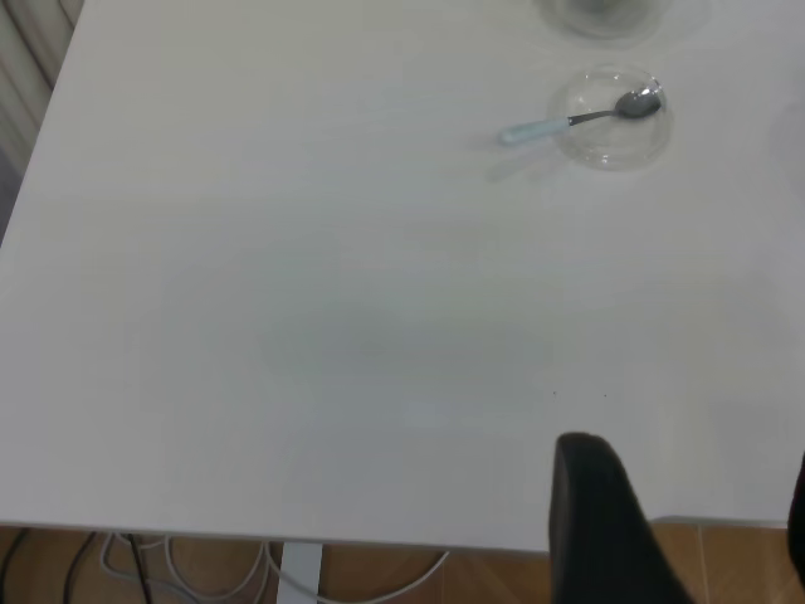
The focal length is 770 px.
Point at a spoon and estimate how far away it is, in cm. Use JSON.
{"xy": [638, 103], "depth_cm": 57.5}
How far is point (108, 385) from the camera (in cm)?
49.0
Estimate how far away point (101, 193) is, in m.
0.552
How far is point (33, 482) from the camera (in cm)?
46.5
